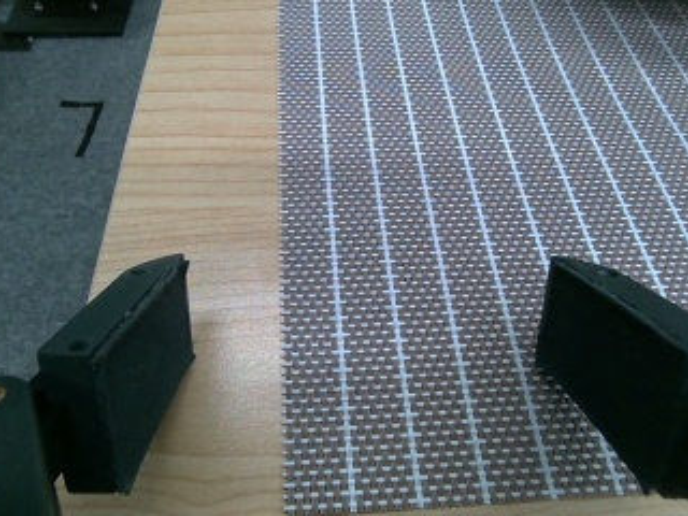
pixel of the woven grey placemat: (514, 216)
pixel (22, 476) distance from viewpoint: 47 mm
